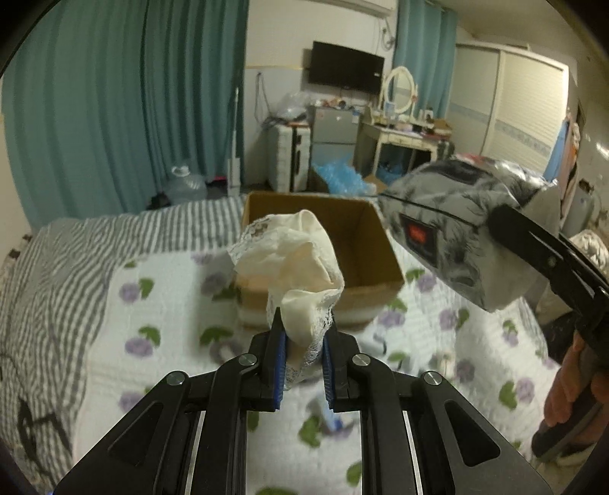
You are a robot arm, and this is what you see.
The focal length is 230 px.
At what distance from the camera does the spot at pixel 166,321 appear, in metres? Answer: Maybe 0.33 m.
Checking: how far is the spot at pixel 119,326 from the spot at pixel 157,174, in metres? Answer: They're about 2.07 m apart.
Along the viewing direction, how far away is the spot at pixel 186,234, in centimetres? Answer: The spot at pixel 186,234 sits about 48 cm away.
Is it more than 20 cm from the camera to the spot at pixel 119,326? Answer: yes
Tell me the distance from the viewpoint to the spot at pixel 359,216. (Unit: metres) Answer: Roughly 0.43 m from the viewpoint.
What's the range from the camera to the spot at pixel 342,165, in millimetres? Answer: Estimated at 1613 mm.
